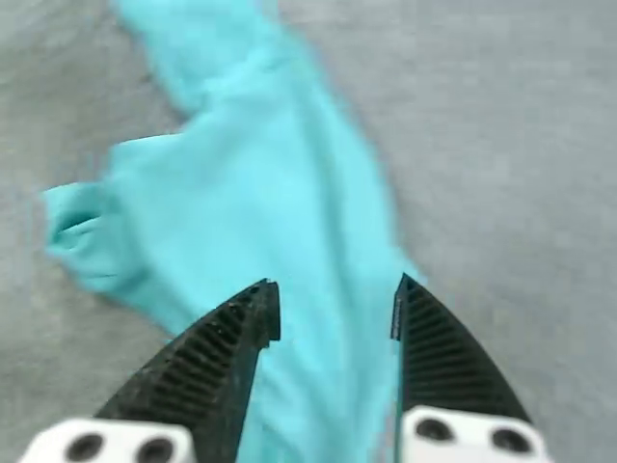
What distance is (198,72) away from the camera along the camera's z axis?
233 millimetres

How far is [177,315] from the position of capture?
9.56 inches

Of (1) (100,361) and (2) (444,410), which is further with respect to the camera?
(1) (100,361)

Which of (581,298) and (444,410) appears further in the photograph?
(581,298)

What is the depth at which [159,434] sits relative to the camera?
75 millimetres

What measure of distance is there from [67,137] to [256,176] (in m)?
0.100

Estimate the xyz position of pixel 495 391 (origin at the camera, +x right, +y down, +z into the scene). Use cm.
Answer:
(3.8, 3.3, 8.7)

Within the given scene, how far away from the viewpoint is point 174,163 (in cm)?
23.6

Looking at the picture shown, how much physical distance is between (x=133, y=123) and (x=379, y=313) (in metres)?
0.170

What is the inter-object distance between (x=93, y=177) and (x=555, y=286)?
0.271 m

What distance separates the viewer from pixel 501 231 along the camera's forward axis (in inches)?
10.07

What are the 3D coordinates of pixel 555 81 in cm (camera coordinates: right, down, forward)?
(14.3, -8.1, 24.8)

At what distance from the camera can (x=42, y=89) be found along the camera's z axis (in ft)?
0.747

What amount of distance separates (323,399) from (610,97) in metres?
0.239

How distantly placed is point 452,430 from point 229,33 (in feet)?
0.713

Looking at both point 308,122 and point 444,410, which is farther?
point 308,122

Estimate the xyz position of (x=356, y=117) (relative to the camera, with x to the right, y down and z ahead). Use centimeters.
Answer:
(3.0, -6.0, 24.2)

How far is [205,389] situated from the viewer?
90 mm

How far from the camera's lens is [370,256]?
24.9 centimetres

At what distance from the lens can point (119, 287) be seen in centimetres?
24.0

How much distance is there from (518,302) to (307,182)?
0.477 feet
